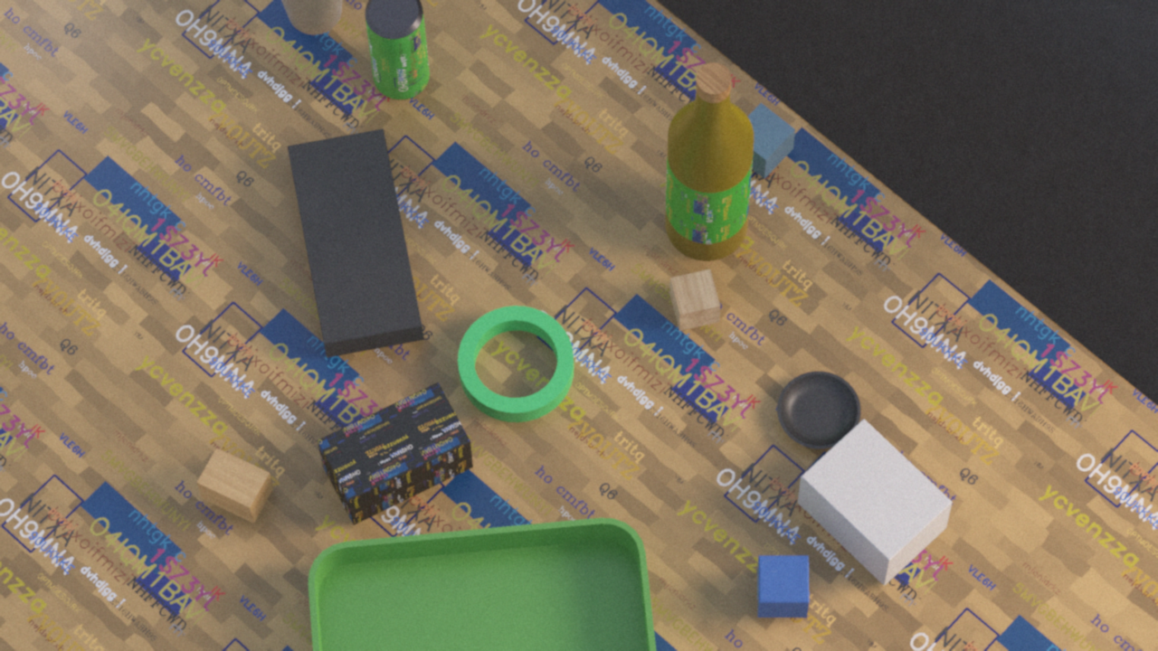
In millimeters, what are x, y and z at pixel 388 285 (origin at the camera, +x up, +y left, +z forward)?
(37, 173, 3493)

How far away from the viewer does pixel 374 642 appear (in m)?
3.394

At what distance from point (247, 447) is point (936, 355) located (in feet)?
2.067

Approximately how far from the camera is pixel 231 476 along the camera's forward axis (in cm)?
341.5

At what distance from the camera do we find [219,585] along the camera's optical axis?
134.62 inches

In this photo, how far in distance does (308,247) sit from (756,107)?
1.419 feet

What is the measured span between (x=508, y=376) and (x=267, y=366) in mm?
220

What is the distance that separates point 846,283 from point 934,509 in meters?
0.263

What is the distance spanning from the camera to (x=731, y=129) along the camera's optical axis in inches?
131.40

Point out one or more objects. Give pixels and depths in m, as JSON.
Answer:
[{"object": "bowl", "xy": [818, 409], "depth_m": 3.474}]

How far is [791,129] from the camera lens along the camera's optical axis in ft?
11.618

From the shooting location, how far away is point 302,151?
3545 mm

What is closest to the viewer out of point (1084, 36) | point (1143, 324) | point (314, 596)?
point (314, 596)

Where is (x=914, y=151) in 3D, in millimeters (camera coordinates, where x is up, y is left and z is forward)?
(193, -372, 4276)

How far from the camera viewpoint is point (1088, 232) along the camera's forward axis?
409.4 centimetres

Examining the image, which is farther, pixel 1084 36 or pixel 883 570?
pixel 1084 36

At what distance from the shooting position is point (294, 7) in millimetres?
3571

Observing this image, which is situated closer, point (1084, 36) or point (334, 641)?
point (334, 641)
